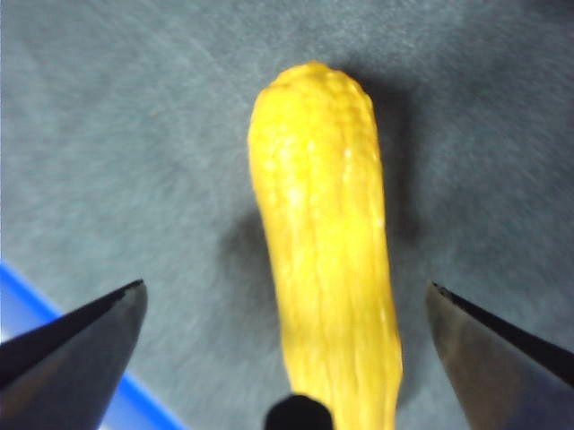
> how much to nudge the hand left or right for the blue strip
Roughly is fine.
My estimate is 7 cm left.
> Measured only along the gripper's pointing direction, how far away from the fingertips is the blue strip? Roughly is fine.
Roughly 3 cm ahead of the tips.
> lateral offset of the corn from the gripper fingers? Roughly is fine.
That's 1 cm right.
